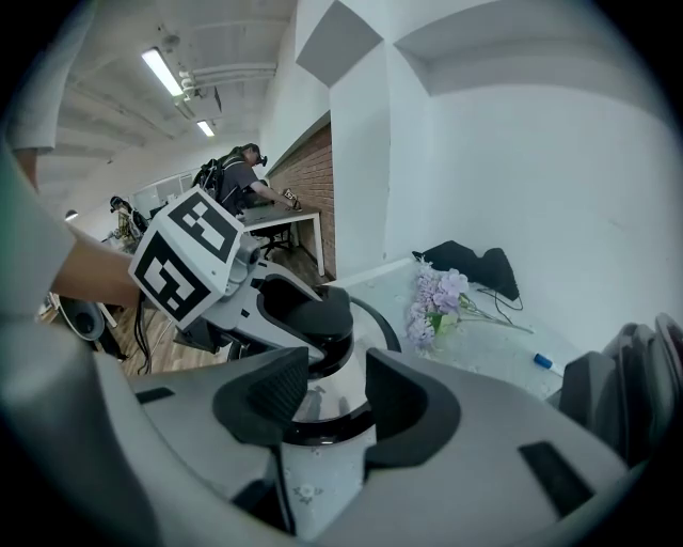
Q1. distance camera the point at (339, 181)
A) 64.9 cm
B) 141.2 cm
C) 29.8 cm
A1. A) 64.9 cm

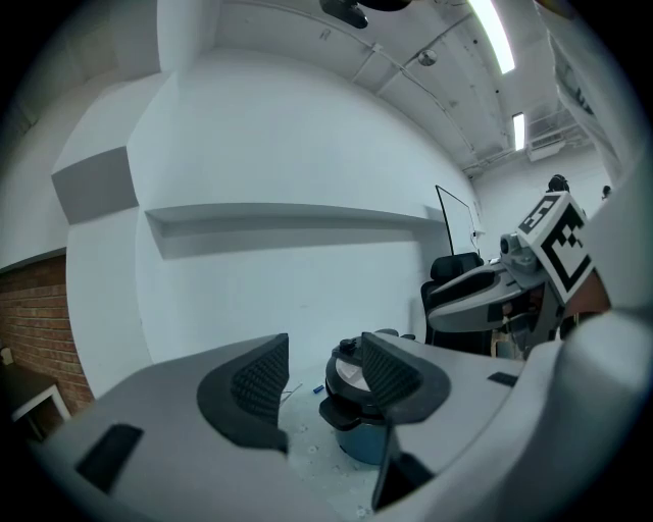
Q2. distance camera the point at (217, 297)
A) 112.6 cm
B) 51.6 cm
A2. B) 51.6 cm

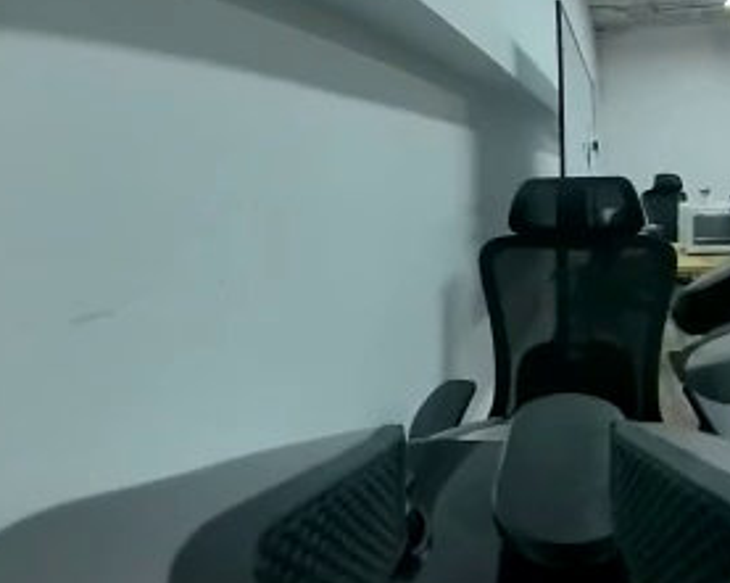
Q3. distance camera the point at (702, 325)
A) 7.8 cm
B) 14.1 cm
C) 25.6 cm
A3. B) 14.1 cm

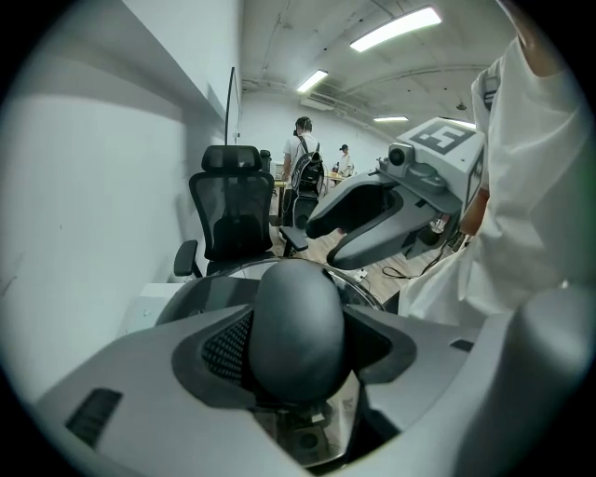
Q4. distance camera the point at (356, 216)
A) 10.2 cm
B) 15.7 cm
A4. B) 15.7 cm

